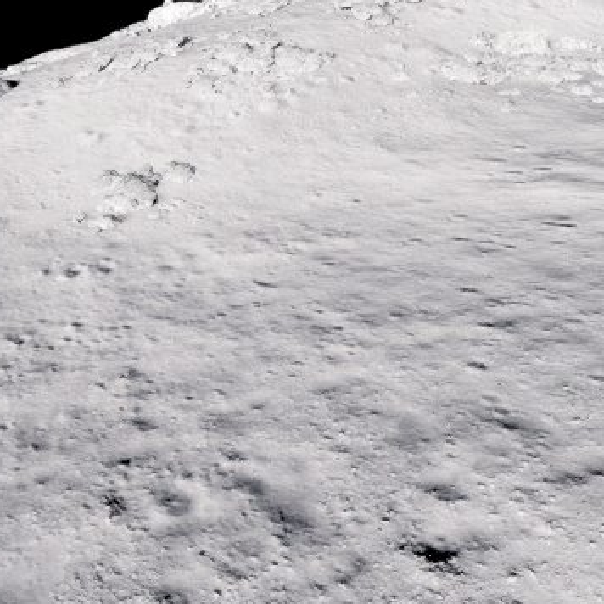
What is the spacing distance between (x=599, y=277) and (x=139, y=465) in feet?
35.9

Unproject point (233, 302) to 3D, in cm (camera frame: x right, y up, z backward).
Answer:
(-190, -4, -1464)

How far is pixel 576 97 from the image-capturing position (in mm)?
24967

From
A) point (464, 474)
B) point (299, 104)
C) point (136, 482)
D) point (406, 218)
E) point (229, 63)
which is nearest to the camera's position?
point (464, 474)

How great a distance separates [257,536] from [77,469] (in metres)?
3.98

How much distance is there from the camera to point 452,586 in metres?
6.85

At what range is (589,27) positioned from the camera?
31.6 metres

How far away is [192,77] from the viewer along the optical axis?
30.7m

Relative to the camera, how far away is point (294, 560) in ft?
24.3

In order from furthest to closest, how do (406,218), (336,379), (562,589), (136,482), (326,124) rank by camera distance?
(326,124) > (406,218) > (336,379) > (136,482) > (562,589)

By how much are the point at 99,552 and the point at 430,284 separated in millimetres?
9616

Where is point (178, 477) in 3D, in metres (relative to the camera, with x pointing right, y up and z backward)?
(-2.14, -3.03, -9.16)

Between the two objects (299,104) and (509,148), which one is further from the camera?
(299,104)

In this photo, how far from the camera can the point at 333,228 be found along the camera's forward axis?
18106mm

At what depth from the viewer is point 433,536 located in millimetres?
7509

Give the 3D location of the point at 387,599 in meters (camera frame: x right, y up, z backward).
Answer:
(1.06, -3.76, -6.77)

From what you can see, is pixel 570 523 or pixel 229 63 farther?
pixel 229 63

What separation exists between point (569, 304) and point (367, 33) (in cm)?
2528

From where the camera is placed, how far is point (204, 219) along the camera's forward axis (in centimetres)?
1996

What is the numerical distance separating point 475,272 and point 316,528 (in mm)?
8517

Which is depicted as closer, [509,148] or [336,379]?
[336,379]

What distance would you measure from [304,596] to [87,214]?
1839 centimetres

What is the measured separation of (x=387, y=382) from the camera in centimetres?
1069
